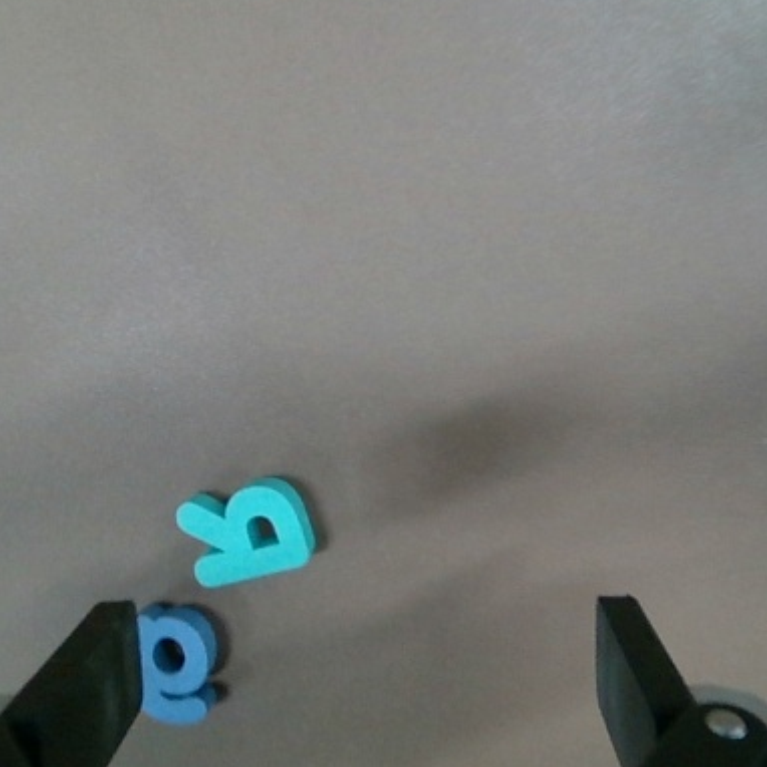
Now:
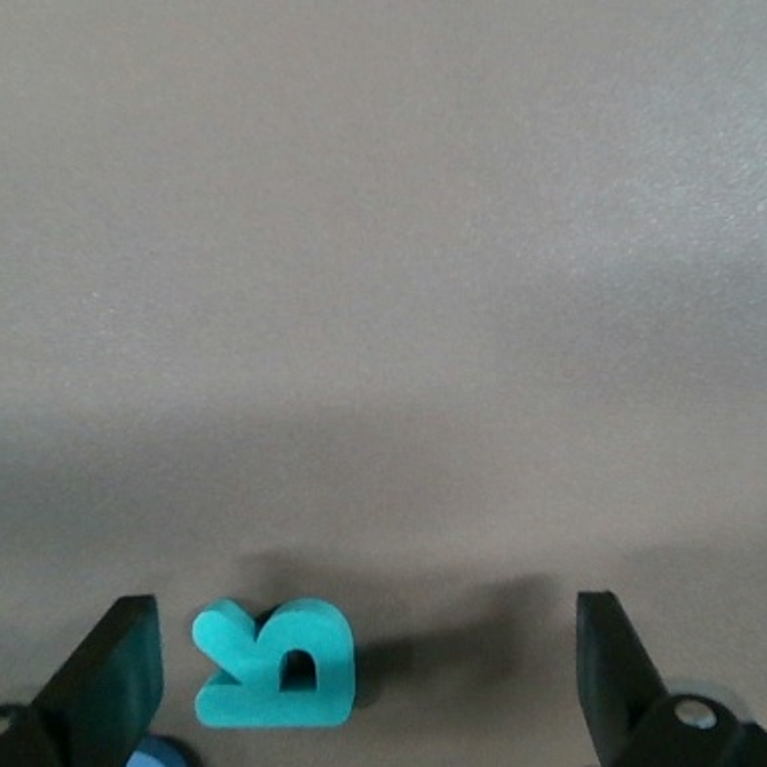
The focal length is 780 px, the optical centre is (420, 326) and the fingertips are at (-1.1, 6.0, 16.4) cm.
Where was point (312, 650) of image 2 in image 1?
[268, 515]
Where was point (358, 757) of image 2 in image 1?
[329, 584]
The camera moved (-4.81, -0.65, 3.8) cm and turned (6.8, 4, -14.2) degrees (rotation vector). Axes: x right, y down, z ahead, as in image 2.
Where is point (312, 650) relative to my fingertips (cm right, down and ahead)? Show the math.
Match in image 1: (268, 515)
Lens distortion: small
Corrected for the turn = (268, 515) rotated by (-6.8, -4, 14.2) degrees = (149, 567)
Shift in x = 149 - 312 = -163 px
Pixels from centre = 149 - 420 = -271 px
Depth = (focal length * move right - pixels from centre * move ahead) / shift = (780 * (-4.81) - (-271) * 3.8) / (-163) = (-3751.8 - (-1029.8)) / (-163) = -2722 / (-163) = 16.7 cm
Right of the camera = (x - centre x) * depth / focal length = (312 - 420) * 16.7 / 780 = -2.3 cm
Down from the camera = (y - centre y) * depth / focal length = (650 - 326) * 16.7 / 780 = 6.9 cm
From the fingertips = (right, down, depth) - fingertips = (-2.3, 6.9, 16.7) - (-1.1, 6.0, 16.4) = (-1.2, 0.9, 0.3) cm
Between the fingers? maybe
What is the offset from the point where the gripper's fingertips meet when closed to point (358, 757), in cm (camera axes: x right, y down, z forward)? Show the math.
Match in image 1: (329, 584)
Lens distortion: small
Corrected for the turn = (329, 584) rotated by (-6.8, -4, 14.2) degrees = (192, 655)
Shift in x = 192 - 358 = -166 px
Pixels from centre = 192 - 420 = -228 px
Depth = (focal length * move right - pixels from centre * move ahead) / shift = (780 * (-4.81) - (-228) * 3.8) / (-166) = (-3751.8 - (-866.4)) / (-166) = -2885.4 / (-166) = 17.4 cm
Right of the camera = (x - centre x) * depth / focal length = (358 - 420) * 17.4 / 780 = -1.4 cm
Down from the camera = (y - centre y) * depth / focal length = (757 - 326) * 17.4 / 780 = 9.6 cm
From the fingertips = (right, down, depth) - fingertips = (-1.4, 9.6, 17.4) - (-1.1, 6.0, 16.4) = (-0.3, 3.6, 1.0) cm
Between the fingers? no
